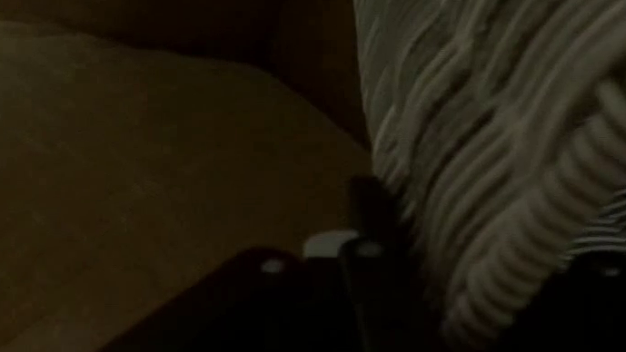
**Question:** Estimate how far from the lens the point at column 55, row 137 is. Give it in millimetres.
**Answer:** 588

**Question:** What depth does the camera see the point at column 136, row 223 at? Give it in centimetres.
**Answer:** 54.7

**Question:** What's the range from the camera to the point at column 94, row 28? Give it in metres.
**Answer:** 0.707

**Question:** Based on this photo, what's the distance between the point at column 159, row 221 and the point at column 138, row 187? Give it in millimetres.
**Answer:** 41

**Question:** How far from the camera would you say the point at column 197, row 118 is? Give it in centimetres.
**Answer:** 64.1

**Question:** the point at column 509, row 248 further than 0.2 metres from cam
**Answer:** no

